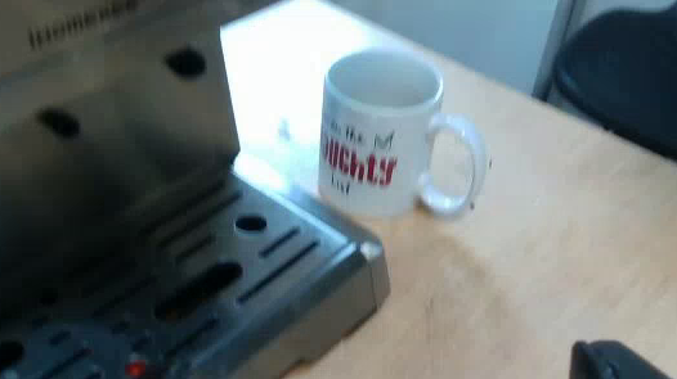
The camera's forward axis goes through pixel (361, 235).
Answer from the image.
The camera defines the axes x right, y down, z forward. What's the position of the mug relative to it in millimeters?
[14, -66, 499]
